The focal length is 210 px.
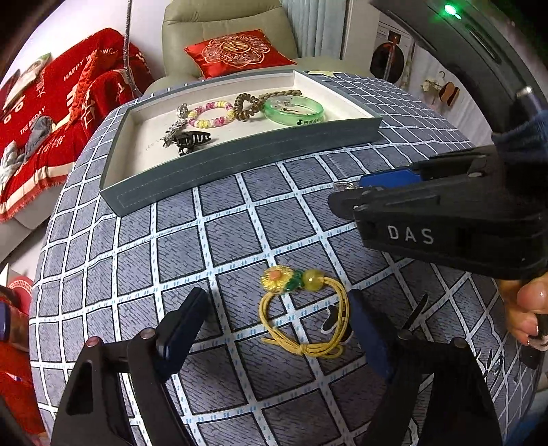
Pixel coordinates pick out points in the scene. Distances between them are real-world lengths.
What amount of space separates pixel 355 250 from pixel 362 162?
0.107m

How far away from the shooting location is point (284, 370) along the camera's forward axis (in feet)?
0.324

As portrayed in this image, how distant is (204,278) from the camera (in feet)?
0.417

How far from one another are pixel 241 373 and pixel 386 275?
111 millimetres

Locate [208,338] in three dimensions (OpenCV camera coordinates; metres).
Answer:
(-0.039, 0.060, 0.107)

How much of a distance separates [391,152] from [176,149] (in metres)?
0.246

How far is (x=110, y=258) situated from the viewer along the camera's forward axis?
0.431ft

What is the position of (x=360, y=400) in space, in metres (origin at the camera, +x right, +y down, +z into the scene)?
(0.048, 0.095, 0.087)

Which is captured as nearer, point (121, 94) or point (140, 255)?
point (140, 255)

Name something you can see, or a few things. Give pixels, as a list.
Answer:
- red embroidered cushion (236, 51)
- red throw (51, 102)
- pale armchair (225, 31)
- yellow hair tie (303, 312)

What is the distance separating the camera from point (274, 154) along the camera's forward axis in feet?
0.589

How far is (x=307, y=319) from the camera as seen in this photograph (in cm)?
11.5

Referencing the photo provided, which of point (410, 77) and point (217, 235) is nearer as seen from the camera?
point (217, 235)

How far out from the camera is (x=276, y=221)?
0.498ft

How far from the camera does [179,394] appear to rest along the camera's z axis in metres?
0.086

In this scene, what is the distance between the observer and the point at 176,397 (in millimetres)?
85

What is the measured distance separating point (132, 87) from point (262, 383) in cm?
98.9

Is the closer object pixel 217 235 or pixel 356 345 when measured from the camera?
pixel 356 345
